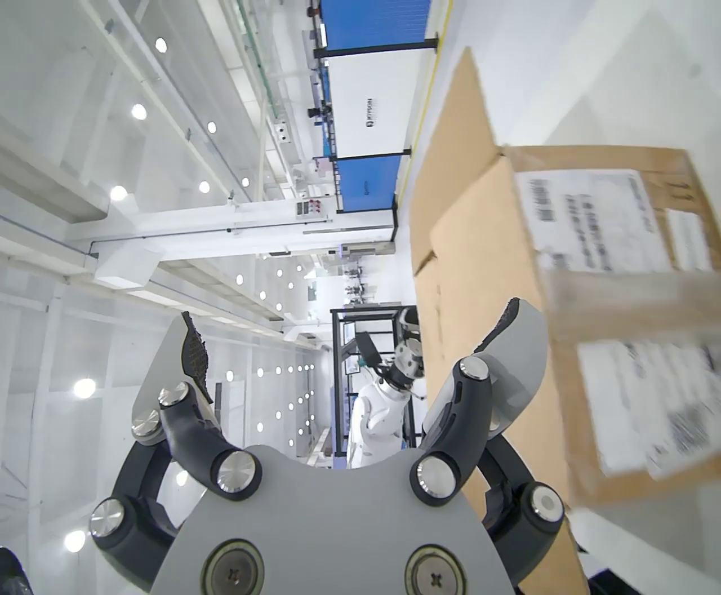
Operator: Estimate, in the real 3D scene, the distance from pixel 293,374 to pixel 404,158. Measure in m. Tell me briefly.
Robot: Close to 5.91 m.
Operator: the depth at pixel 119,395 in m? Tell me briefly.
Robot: About 3.54 m.
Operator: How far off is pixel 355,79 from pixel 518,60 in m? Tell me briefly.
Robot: 1.97 m
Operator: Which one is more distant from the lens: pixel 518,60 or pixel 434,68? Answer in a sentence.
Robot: Pixel 434,68 lies farther out.
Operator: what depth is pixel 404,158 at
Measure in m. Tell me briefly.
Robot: Close to 3.85 m.
